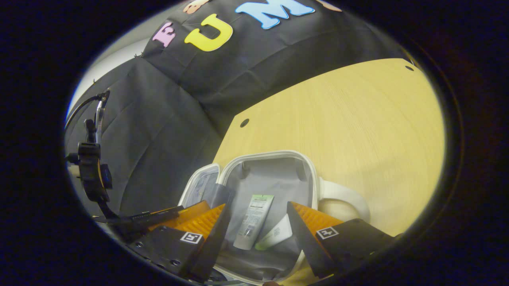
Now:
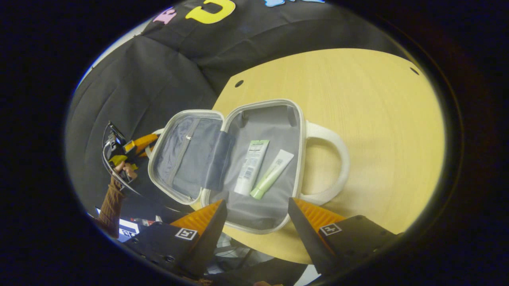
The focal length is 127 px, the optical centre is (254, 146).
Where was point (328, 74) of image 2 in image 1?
[336, 108]
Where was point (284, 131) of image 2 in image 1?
[292, 186]
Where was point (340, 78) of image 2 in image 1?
[350, 110]
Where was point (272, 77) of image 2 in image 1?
[275, 118]
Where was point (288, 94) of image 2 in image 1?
[293, 138]
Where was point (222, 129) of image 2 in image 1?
[218, 182]
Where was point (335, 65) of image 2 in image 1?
[342, 96]
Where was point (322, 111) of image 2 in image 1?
[335, 157]
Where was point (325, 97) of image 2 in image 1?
[337, 138]
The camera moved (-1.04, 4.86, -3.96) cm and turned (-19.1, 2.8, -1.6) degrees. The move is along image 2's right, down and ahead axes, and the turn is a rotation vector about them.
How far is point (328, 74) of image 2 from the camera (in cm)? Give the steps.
Same point in image 1: (336, 108)
Lens distortion: too large to triangulate
Depth ~ 26.5 cm
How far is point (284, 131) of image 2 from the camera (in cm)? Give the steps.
Same point in image 1: (292, 186)
Lens distortion: too large to triangulate
Depth ~ 28.9 cm
